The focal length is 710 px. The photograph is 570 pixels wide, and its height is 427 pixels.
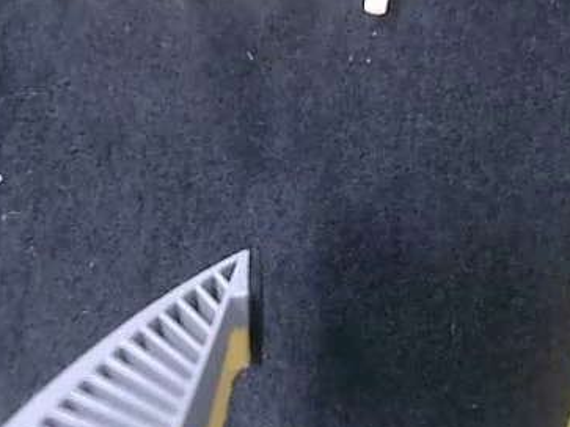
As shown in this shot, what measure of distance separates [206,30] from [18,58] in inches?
1.76

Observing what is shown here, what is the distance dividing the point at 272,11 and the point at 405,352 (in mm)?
74

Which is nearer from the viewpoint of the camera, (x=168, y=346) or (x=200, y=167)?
(x=168, y=346)

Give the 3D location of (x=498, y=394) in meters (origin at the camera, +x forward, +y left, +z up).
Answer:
(0.135, -0.040, -0.033)

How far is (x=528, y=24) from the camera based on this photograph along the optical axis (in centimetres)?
13.6

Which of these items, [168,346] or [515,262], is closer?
[168,346]

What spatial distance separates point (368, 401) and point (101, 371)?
2.26 inches

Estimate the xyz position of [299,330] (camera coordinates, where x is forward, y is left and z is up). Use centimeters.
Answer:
(14.3, -0.3, -2.3)

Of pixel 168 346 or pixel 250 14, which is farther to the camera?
pixel 250 14

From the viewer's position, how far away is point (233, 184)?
0.148 meters

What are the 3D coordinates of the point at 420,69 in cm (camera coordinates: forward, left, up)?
(14.1, -2.7, 2.9)

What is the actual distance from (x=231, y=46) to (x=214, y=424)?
0.079 metres

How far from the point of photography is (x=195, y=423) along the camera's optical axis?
0.322ft

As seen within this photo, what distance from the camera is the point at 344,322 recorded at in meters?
0.142

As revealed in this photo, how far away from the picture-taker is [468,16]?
139 millimetres

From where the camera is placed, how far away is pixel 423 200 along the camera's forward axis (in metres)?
0.139

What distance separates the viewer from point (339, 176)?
0.143 metres

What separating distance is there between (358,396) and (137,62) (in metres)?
0.084

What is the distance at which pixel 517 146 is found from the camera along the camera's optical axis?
136 millimetres

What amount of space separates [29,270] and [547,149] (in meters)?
0.111

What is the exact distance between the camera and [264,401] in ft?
0.474
